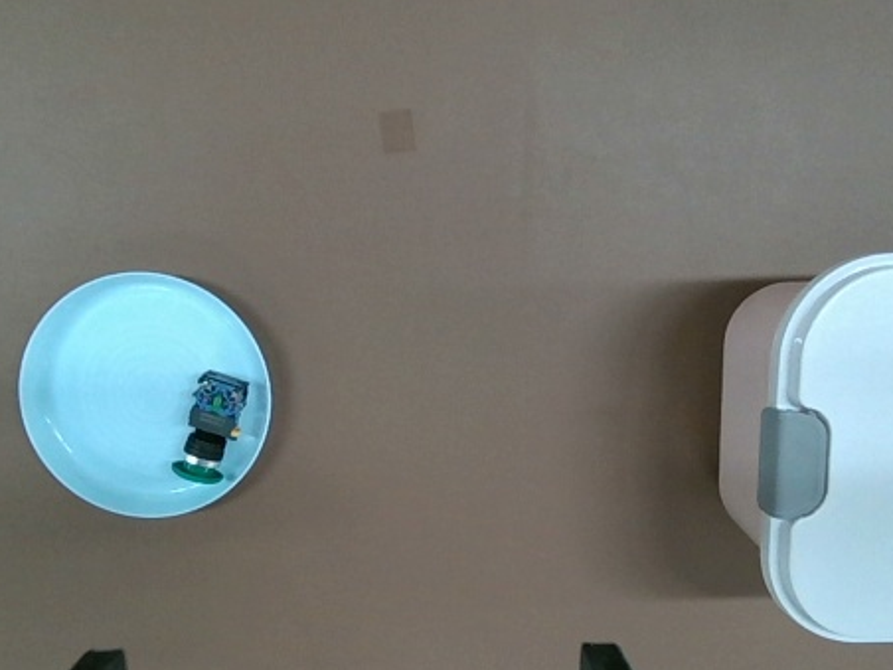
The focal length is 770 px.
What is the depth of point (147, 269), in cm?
56.8
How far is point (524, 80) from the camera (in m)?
0.552
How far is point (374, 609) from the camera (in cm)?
61.0
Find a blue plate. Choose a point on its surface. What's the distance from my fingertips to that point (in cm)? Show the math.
Where the fingertips would meet: at (359, 659), depth ≈ 16.4 cm
Blue plate: at (117, 356), depth ≈ 57.4 cm
Forward = object depth − fingertip depth = 57.4 − 16.4 = 41.0 cm
Right of the fingertips ≈ -20.8 cm
Down from the fingertips ≈ -7.2 cm
Distance = √(forward² + right² + down²) = √(41.0² + (-20.8)² + (-7.2)²) = 46.5 cm
